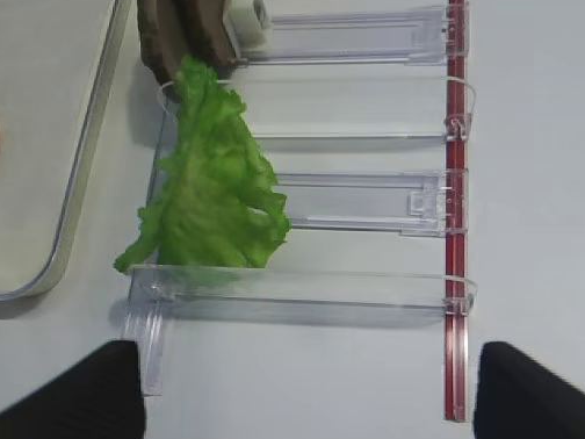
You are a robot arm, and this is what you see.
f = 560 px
Q: How far ahead of the fingertips is the red strip seen at (456, 247), measured along the gripper's pointing direction (mm)? Leave out the unit.
A: 190
Q: do i go right to grab the lettuce seen at (216, 215)? (Y/N)
A: N.
Q: In the photo, does the red strip seen at (456, 247) appear to the left of the hand? (Y/N)
A: N.
Q: How far does the hand have to reach forward to get level with the lettuce seen at (216, 215) (mm)? Leave out the unit.
A: 172
